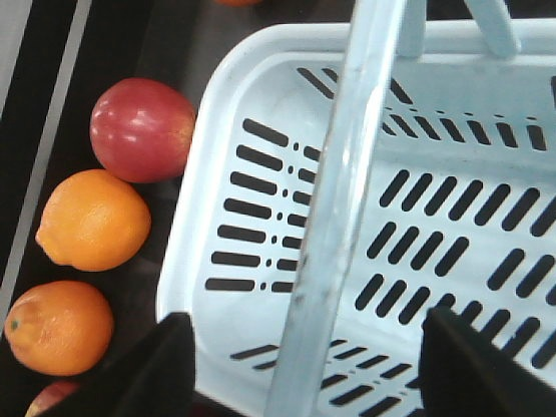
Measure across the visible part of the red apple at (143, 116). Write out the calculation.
Real size ≈ 9.5 cm
Endpoints: (130, 181), (151, 79)
Size in the image = √((151 - 130)² + (181 - 79)²) = 104 px
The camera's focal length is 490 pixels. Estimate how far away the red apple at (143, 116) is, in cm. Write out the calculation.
Depth = focal length · real size / size in the image = 490 · 9.5 / 104 = 44.8 cm
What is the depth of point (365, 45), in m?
0.129
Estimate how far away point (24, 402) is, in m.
0.521
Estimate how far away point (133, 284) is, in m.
0.514
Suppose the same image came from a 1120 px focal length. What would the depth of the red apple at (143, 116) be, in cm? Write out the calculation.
Depth = focal length · real size / size in the image = 1120 · 9.5 / 104 = 102.3 cm
